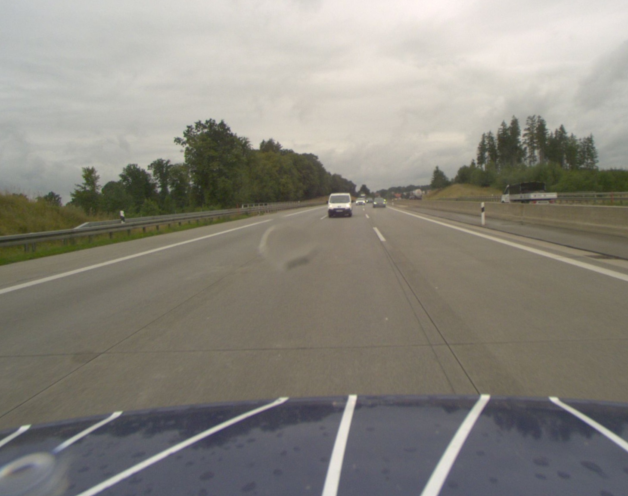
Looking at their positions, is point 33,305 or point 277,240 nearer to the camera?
point 33,305

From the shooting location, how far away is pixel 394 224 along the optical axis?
70.5 ft

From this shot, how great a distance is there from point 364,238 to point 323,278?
7206 mm

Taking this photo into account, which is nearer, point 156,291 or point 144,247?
point 156,291

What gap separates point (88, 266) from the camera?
37.2 ft

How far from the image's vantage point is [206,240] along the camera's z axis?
682 inches

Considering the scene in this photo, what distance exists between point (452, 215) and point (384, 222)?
651 centimetres

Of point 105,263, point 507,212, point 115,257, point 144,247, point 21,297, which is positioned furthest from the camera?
point 507,212

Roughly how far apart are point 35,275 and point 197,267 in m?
3.86

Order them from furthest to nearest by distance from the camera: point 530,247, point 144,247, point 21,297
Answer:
point 144,247
point 530,247
point 21,297

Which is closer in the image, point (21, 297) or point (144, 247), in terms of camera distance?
point (21, 297)

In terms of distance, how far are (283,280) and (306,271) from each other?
3.13 feet

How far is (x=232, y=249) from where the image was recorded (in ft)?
44.9

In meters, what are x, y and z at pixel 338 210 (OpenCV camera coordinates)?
(2.05, -2.89, 29.80)

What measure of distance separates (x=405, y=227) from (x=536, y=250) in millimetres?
9349

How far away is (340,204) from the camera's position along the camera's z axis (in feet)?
98.6

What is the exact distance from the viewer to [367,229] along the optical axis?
1917cm

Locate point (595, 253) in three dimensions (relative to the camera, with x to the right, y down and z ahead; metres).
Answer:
(7.23, 0.16, 9.39)

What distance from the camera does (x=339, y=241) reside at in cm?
1453

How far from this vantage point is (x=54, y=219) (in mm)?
20439

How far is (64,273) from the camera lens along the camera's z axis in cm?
1044

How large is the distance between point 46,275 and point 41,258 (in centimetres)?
308

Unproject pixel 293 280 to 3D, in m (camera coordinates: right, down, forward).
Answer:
(-0.35, 0.63, 8.21)
